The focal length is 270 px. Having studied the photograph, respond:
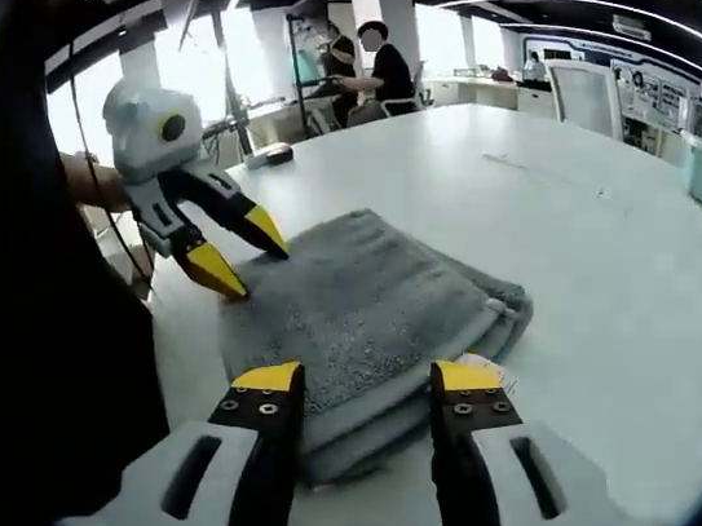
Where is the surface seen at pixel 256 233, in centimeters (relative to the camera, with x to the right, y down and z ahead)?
(-7.7, -2.3, 21.2)

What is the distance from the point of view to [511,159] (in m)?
0.405

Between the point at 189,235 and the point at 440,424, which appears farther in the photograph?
the point at 189,235

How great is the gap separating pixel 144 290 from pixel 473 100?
347.0 cm

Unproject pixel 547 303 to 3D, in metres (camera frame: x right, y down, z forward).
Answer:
(0.154, 0.035, 0.175)

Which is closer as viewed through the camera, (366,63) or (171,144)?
(171,144)

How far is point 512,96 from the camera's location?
7.125 feet

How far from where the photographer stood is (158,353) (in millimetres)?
197

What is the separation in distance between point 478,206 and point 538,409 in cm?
24.4

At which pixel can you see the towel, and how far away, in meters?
(370, 297), 0.168 meters

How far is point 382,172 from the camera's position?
0.422 meters

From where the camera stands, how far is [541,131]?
0.552 meters

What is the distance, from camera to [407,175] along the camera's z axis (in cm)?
39.9

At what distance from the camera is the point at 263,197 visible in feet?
1.384

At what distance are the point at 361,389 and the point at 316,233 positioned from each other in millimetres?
150

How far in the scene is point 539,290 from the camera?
186 mm

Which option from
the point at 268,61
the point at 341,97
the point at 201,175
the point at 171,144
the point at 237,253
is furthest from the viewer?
the point at 268,61

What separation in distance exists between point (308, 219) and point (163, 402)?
0.867 feet
